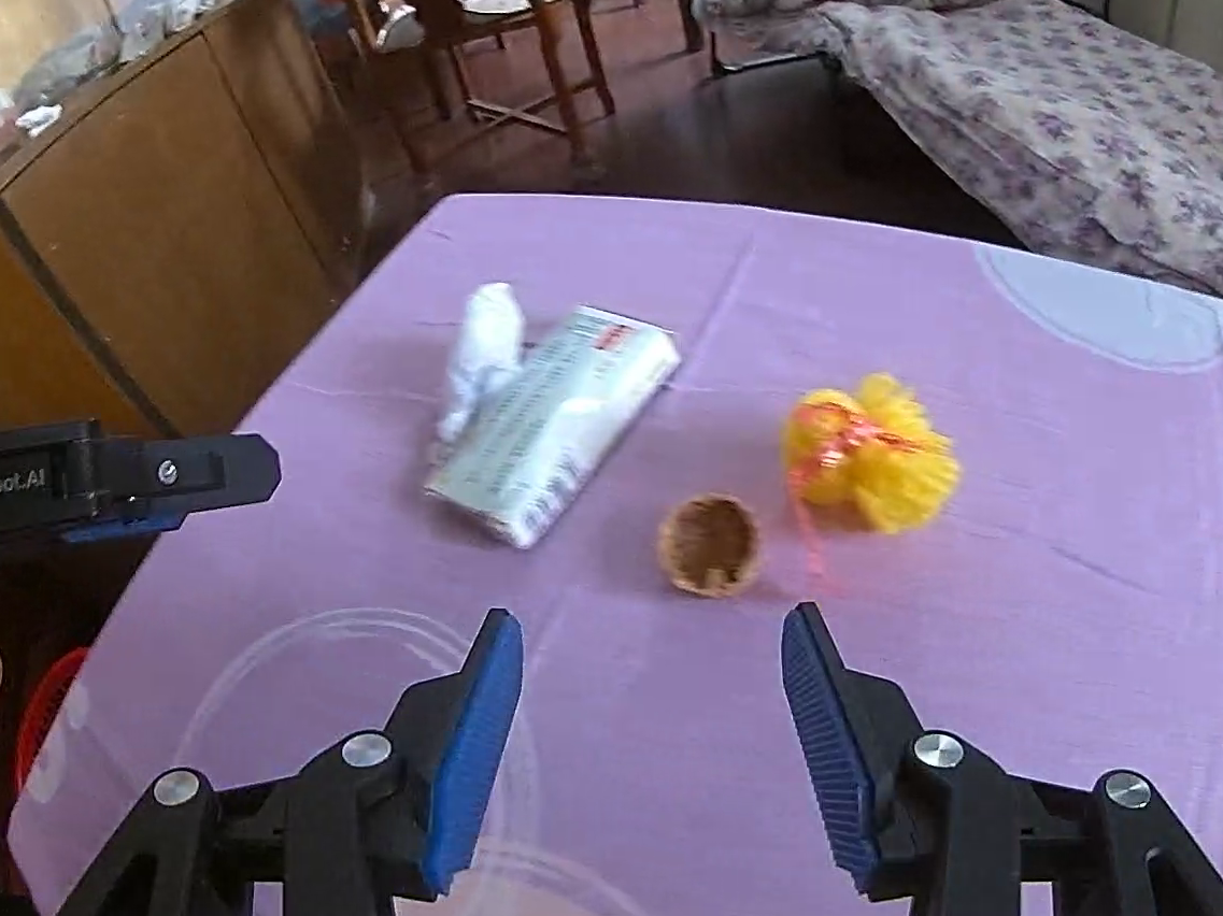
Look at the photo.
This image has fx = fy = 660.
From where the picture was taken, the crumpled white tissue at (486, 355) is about 24.0 cm away.
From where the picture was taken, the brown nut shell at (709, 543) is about 20.3 cm away.
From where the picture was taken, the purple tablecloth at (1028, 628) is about 17.5 cm away.
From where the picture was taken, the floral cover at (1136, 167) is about 54.9 cm away.
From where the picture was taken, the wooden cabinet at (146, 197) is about 57.2 cm away.
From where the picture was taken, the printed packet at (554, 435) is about 23.0 cm away.
